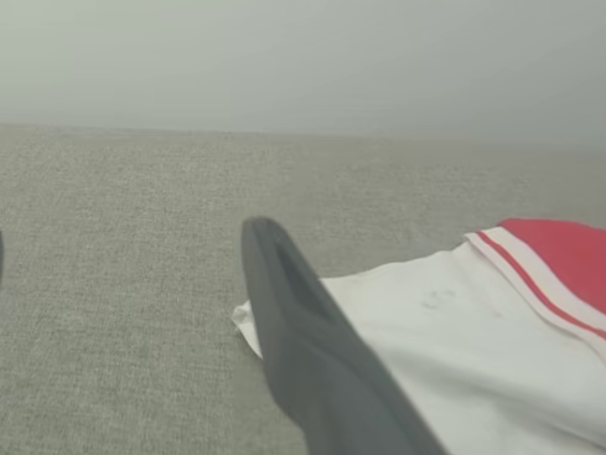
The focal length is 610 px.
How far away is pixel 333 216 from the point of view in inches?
12.61

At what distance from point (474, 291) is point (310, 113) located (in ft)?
1.252

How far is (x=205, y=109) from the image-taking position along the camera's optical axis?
0.602 meters

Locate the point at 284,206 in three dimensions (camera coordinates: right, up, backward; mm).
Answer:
(-10, 11, -325)

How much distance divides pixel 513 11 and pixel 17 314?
49.5cm

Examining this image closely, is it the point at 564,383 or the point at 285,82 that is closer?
the point at 564,383

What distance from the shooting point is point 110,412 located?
0.204 metres

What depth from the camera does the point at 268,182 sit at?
0.347 m

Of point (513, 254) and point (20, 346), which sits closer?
point (20, 346)

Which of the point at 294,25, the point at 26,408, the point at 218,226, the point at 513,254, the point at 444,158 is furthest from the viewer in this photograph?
the point at 294,25

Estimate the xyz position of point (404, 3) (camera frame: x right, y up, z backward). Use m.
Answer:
(0.087, 0.197, -0.555)

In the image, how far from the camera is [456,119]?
0.620 metres

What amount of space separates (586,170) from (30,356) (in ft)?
1.078

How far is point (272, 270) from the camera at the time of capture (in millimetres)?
92

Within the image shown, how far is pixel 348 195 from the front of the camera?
13.42 inches

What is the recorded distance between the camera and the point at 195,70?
1.897 feet

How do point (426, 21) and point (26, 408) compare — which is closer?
point (26, 408)

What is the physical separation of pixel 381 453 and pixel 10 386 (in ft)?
0.593

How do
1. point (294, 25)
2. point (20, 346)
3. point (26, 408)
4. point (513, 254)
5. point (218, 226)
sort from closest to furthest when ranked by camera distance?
point (26, 408) < point (20, 346) < point (513, 254) < point (218, 226) < point (294, 25)

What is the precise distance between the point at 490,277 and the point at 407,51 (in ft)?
1.198

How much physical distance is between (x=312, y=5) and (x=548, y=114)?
243 millimetres

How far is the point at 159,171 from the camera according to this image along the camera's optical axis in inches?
13.81

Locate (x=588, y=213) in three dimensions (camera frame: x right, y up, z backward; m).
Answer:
(0.141, 0.008, -0.347)
